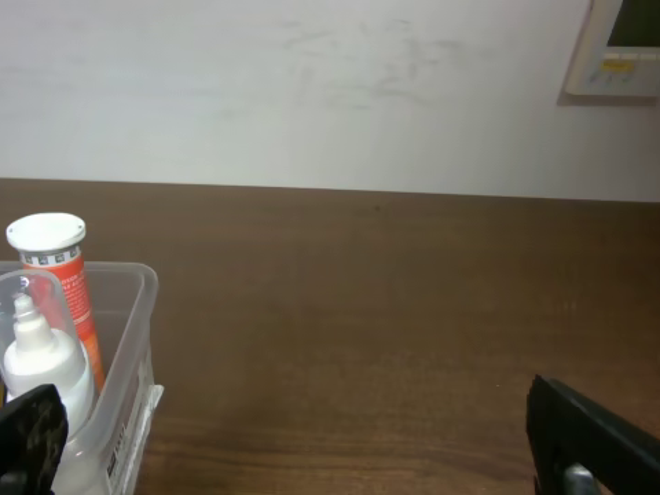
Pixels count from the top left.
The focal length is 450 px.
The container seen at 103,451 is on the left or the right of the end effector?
left
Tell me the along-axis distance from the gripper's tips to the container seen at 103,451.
0.052 m
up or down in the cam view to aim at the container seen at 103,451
down
